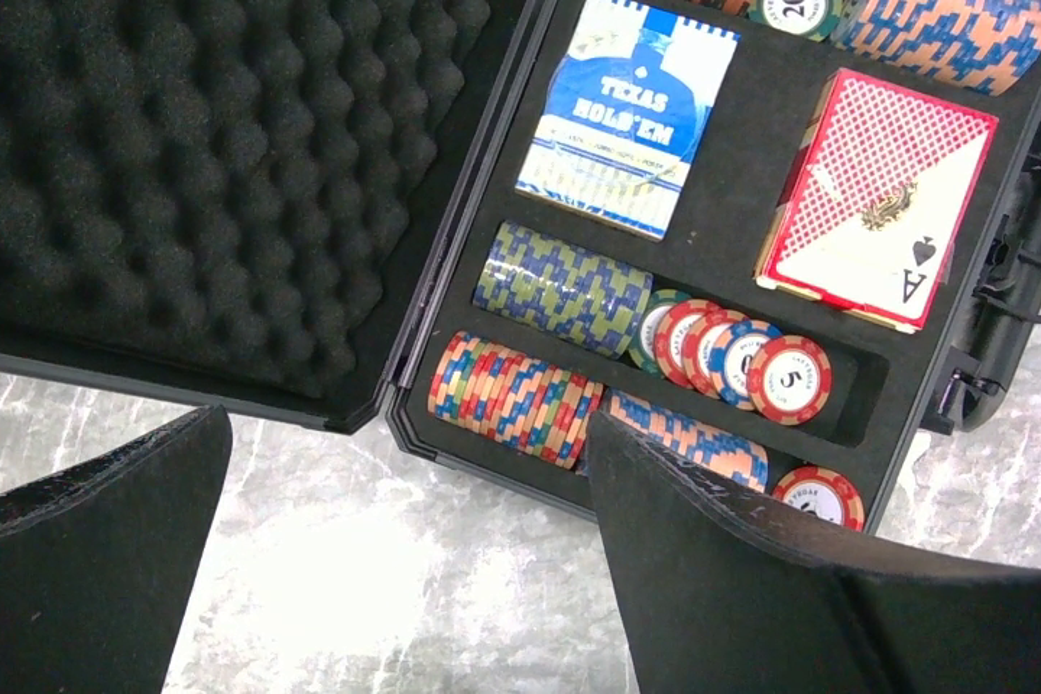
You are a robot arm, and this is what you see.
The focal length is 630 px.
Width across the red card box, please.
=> About 6.7 cm.
